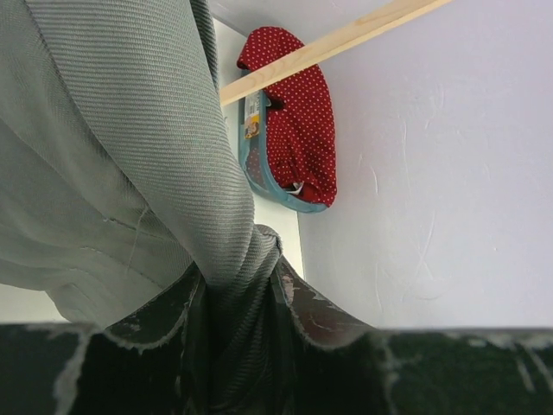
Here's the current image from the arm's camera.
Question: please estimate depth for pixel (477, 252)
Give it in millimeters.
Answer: The depth is 717 mm.

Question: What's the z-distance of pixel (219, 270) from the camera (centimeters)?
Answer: Approximately 11.2 cm.

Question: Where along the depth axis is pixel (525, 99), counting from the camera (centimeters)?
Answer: I'd say 68.9 cm.

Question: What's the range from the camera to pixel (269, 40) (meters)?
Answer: Roughly 0.726 m from the viewpoint.

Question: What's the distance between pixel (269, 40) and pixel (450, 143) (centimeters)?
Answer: Straight line: 40.9 cm.

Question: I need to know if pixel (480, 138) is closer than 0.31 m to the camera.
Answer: no

